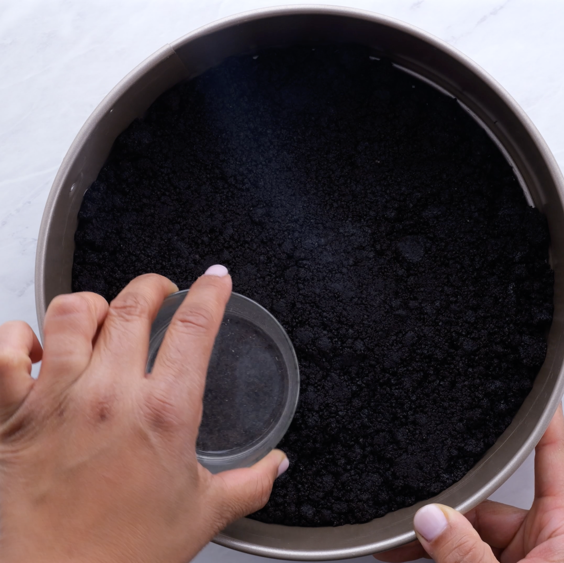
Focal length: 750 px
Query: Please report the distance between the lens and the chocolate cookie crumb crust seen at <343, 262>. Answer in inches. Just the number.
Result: 13.6
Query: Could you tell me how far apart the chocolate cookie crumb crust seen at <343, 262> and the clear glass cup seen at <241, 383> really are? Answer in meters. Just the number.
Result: 0.072
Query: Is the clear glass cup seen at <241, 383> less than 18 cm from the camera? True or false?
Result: False
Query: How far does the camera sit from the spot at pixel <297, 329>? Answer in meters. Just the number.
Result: 0.340
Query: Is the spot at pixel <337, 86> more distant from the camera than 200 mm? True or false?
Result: True
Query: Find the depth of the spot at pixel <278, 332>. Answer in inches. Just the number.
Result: 13.3
